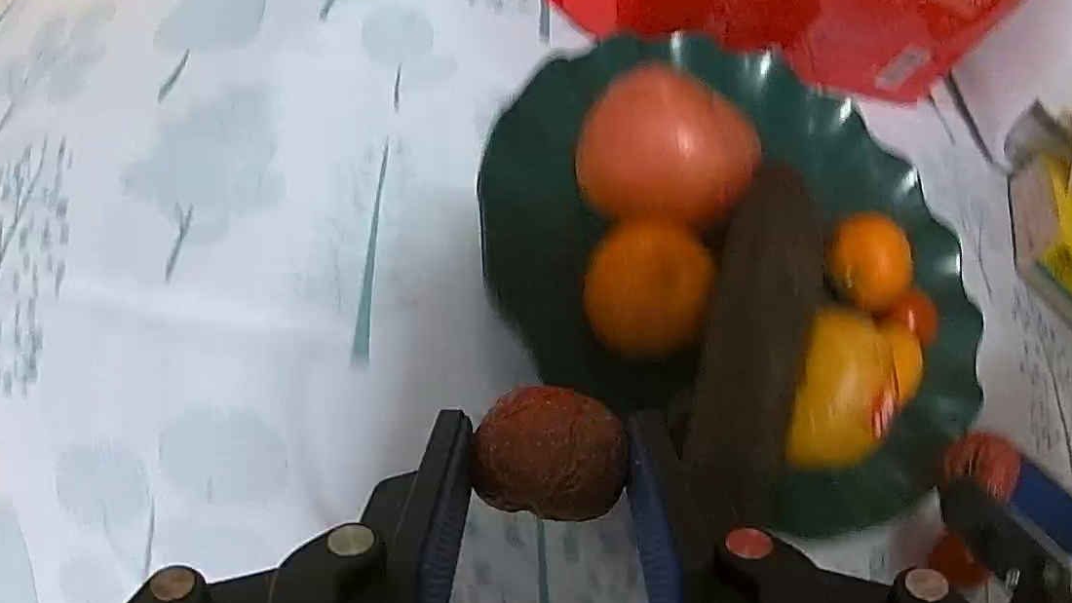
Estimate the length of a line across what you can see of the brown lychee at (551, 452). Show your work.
Real size ≈ 2.7 cm
Edge pixels: (544, 519), (558, 387)
Size in the image = √((558 − 544)² + (519 − 387)²) = 133 px
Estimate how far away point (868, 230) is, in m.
0.222
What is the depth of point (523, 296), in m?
0.193
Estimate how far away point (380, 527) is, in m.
0.081
